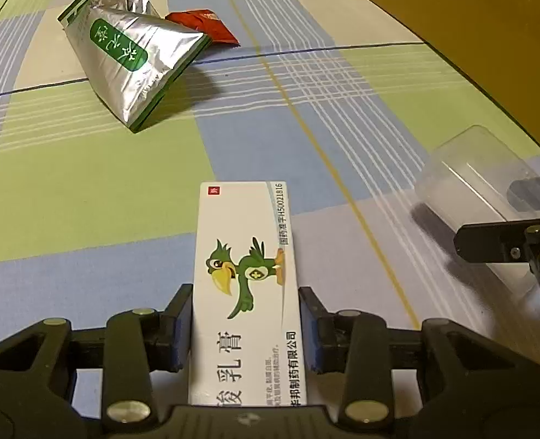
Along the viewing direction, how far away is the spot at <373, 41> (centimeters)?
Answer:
Approximately 36.5 cm
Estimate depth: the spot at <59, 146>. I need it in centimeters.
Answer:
Approximately 24.5 cm
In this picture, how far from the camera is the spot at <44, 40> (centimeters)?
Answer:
Approximately 33.1 cm
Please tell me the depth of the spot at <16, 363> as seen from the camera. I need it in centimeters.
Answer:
Approximately 7.6 cm
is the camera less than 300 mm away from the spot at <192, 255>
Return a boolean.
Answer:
True
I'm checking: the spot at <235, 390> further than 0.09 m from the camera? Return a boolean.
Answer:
True
